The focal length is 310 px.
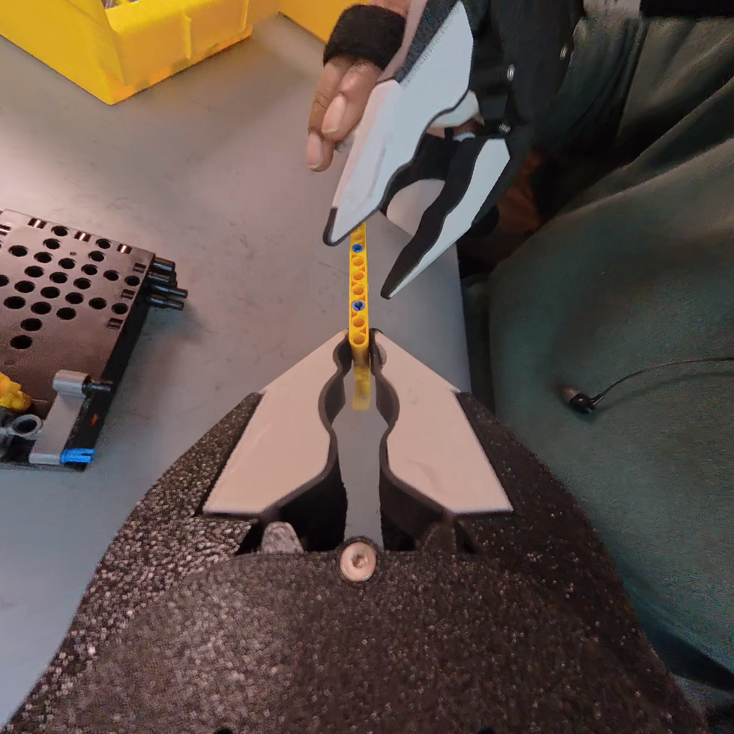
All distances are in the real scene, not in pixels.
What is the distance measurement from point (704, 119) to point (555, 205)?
13.9 cm

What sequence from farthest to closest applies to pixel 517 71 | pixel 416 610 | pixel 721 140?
pixel 721 140 → pixel 517 71 → pixel 416 610

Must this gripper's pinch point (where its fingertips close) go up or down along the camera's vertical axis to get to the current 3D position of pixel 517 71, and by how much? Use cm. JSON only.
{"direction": "up", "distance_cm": 12.4}

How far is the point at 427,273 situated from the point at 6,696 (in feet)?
1.060

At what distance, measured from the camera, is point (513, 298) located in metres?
0.247

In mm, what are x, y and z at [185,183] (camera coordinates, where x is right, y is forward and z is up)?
(-122, 207, 123)

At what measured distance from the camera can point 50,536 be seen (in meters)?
0.121

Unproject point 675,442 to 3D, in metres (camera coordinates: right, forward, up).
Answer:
(0.161, 0.161, -0.040)

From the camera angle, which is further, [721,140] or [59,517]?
[721,140]

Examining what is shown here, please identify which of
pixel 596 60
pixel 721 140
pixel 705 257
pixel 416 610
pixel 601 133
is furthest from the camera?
pixel 601 133

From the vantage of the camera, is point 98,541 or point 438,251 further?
point 438,251

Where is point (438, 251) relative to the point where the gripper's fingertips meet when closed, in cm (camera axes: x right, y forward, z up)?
(3.9, 1.5, 4.9)

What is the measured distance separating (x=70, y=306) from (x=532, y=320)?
0.889 feet

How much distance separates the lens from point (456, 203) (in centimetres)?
16.2

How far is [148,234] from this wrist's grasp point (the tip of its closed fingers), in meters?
0.149

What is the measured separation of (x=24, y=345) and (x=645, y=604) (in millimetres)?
332

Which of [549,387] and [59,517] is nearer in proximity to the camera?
[59,517]

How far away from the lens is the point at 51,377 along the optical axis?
120mm

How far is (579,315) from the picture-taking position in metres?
0.210

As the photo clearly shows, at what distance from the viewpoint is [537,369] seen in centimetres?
21.9

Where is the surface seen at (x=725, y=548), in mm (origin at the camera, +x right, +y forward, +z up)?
(166, 143, -84)

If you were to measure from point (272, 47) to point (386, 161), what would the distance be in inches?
12.18

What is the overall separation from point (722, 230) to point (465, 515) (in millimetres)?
222

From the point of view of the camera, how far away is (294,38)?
33.0 centimetres

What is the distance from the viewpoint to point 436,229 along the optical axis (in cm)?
16.5

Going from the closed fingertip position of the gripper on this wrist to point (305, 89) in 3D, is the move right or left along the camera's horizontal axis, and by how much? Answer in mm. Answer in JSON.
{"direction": "left", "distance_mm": 61}

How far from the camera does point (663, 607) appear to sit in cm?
16.6
